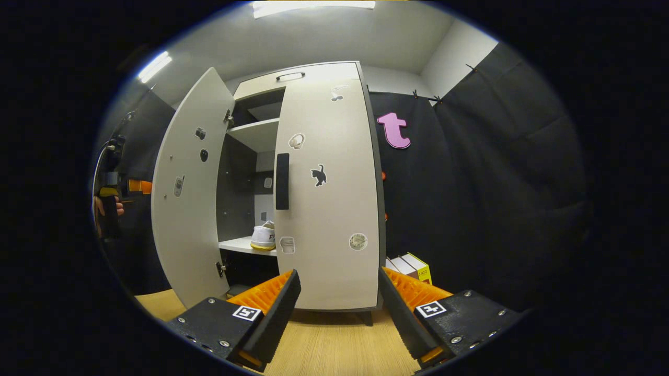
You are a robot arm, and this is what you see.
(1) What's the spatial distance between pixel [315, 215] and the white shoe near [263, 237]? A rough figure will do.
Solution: 8 in.
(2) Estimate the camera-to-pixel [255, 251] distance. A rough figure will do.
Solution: 17 in.
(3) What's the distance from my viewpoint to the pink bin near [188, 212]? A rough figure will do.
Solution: I'd need a view that shows the pink bin, and this one doesn't.
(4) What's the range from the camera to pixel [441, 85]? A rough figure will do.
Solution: 44 in.
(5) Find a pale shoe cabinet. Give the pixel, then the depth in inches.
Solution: [313, 78], 18 in
